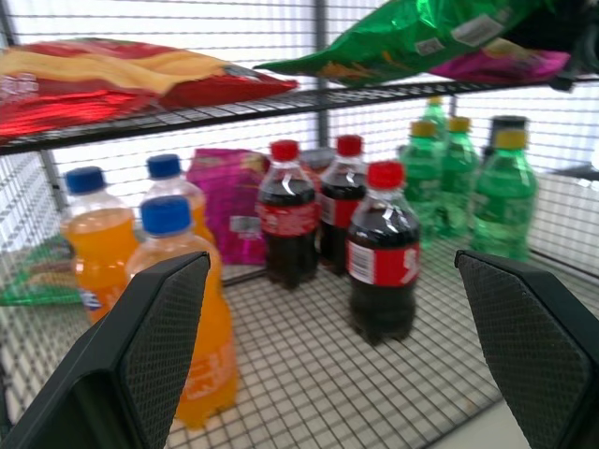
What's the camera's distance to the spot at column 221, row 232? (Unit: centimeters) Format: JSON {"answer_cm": 47.1}
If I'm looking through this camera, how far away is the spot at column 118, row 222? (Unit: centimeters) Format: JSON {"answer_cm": 30.0}
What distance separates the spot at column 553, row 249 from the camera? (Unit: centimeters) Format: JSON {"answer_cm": 45.7}
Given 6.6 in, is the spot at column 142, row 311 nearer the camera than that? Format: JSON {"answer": true}
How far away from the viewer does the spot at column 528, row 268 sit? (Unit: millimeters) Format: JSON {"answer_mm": 80}
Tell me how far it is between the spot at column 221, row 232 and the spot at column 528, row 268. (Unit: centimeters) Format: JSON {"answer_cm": 41.8}
